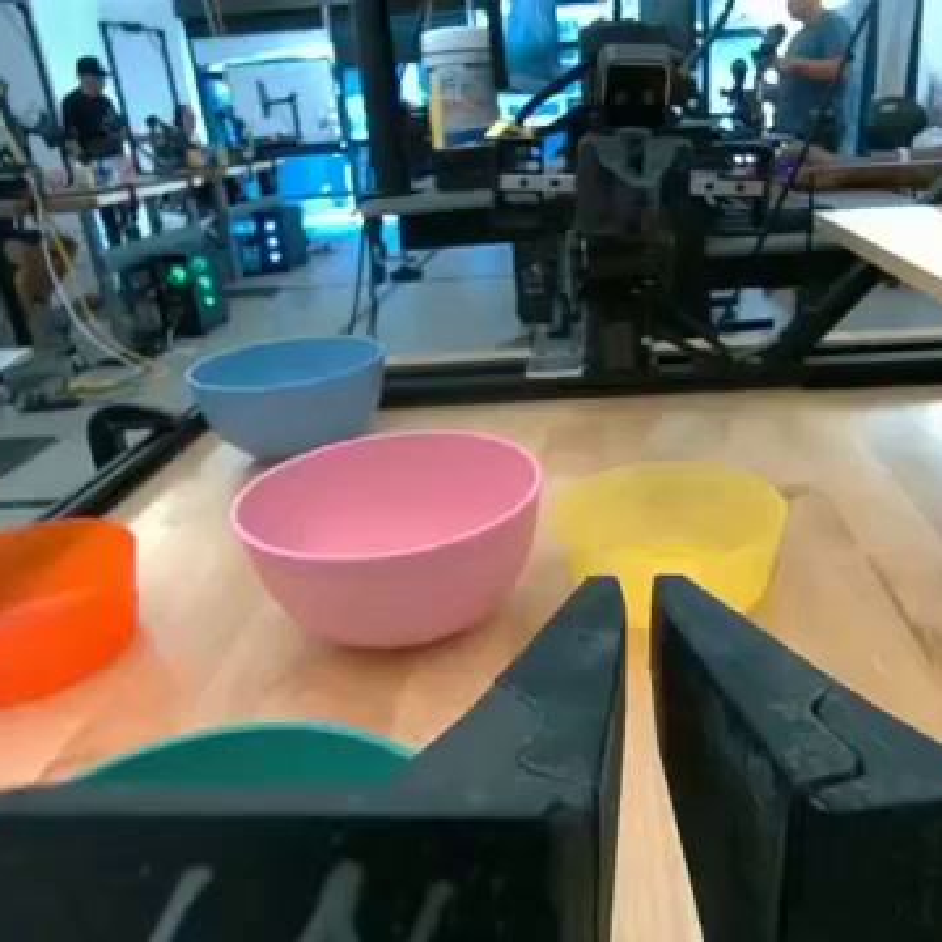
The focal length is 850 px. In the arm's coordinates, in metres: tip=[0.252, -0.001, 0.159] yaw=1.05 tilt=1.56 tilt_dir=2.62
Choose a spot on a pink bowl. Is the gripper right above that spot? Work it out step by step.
Pink bowl: pixel (385, 524)
Spot straight below the gripper: below the picture
Offset right in the picture ≈ -0.120 m
Offset up in the picture ≈ 0.337 m
Picture right, in the arm's axes = (cos(yaw), sin(yaw)) = (cos(1.05), sin(1.05)) = (0.498, 0.867)
Picture up, in the arm's axes = (-sin(yaw), cos(yaw)) = (-0.867, 0.498)
Move = offset right × picture right + offset up × picture up = -0.120 × (0.498, 0.867) + 0.337 × (-0.867, 0.498) = (-0.352, 0.064) m
New position = tip + move = (0.252, -0.001) + (-0.352, 0.064) = (-0.100, 0.063) m
Length of the move = √((-0.352)² + 0.064²) = 0.358 m
Lined up (within 0.02 m)? 0.358 ≥ 0.02, so no
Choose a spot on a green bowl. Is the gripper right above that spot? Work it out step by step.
Green bowl: pixel (270, 754)
Spot straight below the gripper: below the picture
Offset right in the picture ≈ -0.105 m
Offset up in the picture ≈ 0.108 m
Picture right, in the arm's axes = (cos(yaw), sin(yaw)) = (cos(1.05), sin(1.05)) = (0.498, 0.867)
Picture up, in the arm's axes = (-sin(yaw), cos(yaw)) = (-0.867, 0.498)
Move = offset right × picture right + offset up × picture up = -0.105 × (0.498, 0.867) + 0.108 × (-0.867, 0.498) = (-0.146, -0.037) m
New position = tip + move = (0.252, -0.001) + (-0.146, -0.037) = (0.106, -0.038) m
Length of the move = √((-0.146)² + (-0.037)²) = 0.151 m
Lined up (within 0.02 m)? 0.151 ≥ 0.02, so no
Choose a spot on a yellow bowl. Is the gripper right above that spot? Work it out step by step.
Yellow bowl: pixel (665, 519)
Spot straight below the gripper: below the picture
Offset right in the picture ≈ 0.036 m
Offset up in the picture ≈ 0.347 m
Picture right, in the arm's axes = (cos(yaw), sin(yaw)) = (cos(1.05), sin(1.05)) = (0.498, 0.867)
Picture up, in the arm's axes = (-sin(yaw), cos(yaw)) = (-0.867, 0.498)
Move = offset right × picture right + offset up × picture up = 0.036 × (0.498, 0.867) + 0.347 × (-0.867, 0.498) = (-0.283, 0.204) m
New position = tip + move = (0.252, -0.001) + (-0.283, 0.204) = (-0.031, 0.203) m
Length of the move = √((-0.283)² + 0.204²) = 0.349 m
Lined up (within 0.02 m)? 0.349 ≥ 0.02, so no
